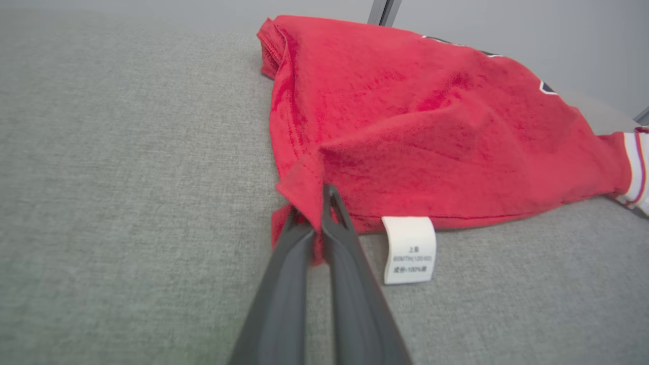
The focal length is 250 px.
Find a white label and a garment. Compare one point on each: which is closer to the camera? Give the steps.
White label: at (411, 231), depth ~ 11.5 cm
Garment: at (418, 120), depth ~ 13.7 cm
Compare the depths: 11.5 < 13.7
Closer to the camera: white label
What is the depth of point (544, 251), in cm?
14.4
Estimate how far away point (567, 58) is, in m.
0.657
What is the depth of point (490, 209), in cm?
14.9
